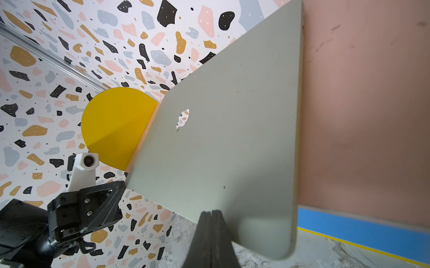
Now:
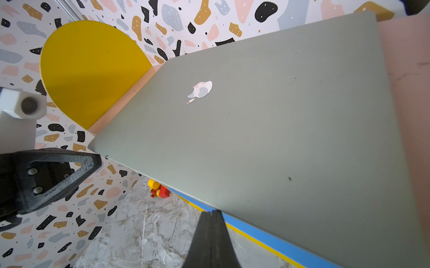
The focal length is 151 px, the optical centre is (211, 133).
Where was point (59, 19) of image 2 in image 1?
[89, 94]
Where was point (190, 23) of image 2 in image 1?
[175, 55]
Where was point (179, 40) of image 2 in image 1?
[172, 71]
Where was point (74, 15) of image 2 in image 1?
[97, 86]
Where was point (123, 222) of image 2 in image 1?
[179, 239]
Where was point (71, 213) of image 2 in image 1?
[138, 240]
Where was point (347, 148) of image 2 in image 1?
[269, 131]
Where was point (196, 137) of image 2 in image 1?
[183, 154]
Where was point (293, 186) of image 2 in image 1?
[238, 172]
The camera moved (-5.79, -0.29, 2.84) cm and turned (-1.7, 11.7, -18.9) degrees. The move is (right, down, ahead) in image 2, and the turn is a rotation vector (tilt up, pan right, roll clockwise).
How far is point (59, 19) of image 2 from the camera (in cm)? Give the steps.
In image 1: (89, 94)
Lens distortion: small, but non-square pixels can throw off triangulation
Depth by eye ≈ 51.0 cm
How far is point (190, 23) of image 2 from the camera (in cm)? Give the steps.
In image 1: (175, 55)
Lens distortion: small, but non-square pixels can throw off triangulation
Depth by eye ≈ 35.0 cm
